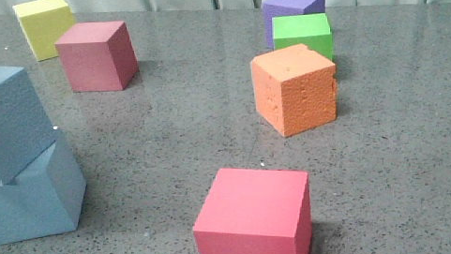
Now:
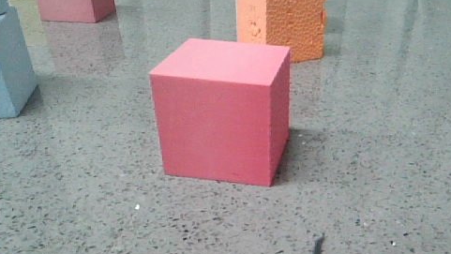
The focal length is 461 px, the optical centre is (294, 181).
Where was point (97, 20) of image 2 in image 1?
[123, 87]
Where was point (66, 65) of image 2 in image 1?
[106, 154]
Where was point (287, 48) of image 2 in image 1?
[305, 173]
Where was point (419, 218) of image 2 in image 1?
out of view
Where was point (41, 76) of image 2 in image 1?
[87, 172]
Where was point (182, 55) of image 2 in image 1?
[216, 197]
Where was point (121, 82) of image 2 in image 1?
[158, 173]
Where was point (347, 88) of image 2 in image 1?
[361, 161]
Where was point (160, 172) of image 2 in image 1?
out of view
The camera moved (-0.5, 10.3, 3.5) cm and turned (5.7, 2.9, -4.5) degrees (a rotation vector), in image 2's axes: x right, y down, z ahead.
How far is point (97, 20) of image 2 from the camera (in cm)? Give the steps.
Same point in image 1: (123, 87)
Lens distortion: small
Without the rotation = (123, 87) rotated by (-5.7, -2.9, 4.5) degrees = (105, 119)
Disparity in y = 119 − 20 = 99 px
Pixels from centre = 119 − 181 = -62 px
Depth = (focal length × move down − pixels from centre × move ahead) ÷ disparity = (461 × 10.3 − (-62) × 3.5) ÷ 99 = (4748.3 − (-217)) ÷ 99 = 4965.3 ÷ 99 = 50.2 cm
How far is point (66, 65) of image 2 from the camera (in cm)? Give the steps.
Same point in image 1: (106, 154)
Lens distortion: small
Without the rotation = (106, 154) rotated by (-5.7, -2.9, 4.5) degrees = (80, 184)
Disparity in y = 184 − 65 = 119 px
Pixels from centre = 184 − 181 = 3 px
Depth = (focal length × move down − pixels from centre × move ahead) ÷ disparity = (461 × 10.3 − 3 × 3.5) ÷ 119 = (4748.3 − 10.5) ÷ 119 = 4737.8 ÷ 119 = 39.8 cm
